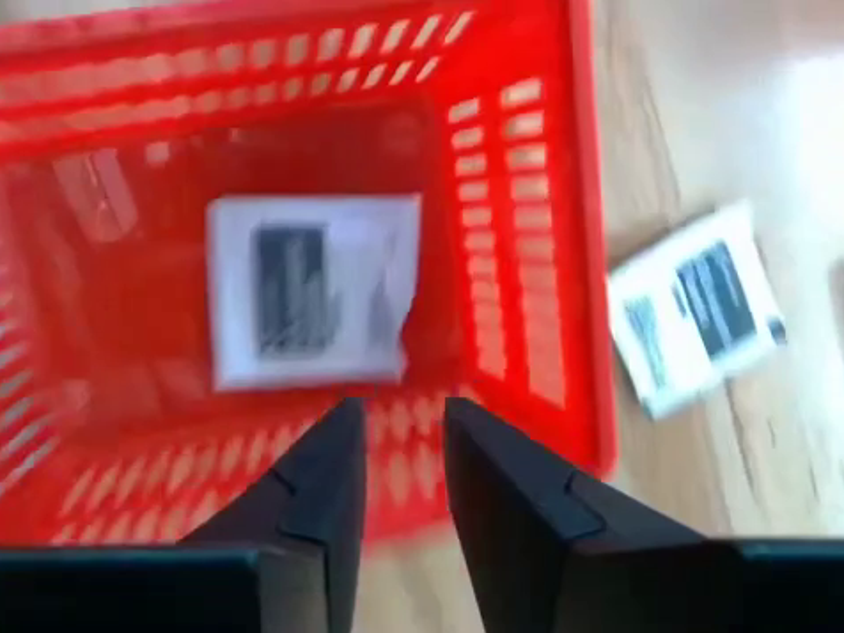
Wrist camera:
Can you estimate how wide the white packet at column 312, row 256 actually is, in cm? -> about 6.0 cm
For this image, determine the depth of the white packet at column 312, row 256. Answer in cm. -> about 16.7 cm
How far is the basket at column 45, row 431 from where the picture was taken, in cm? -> about 16.8 cm
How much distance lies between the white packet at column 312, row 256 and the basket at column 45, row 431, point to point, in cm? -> about 9.4 cm
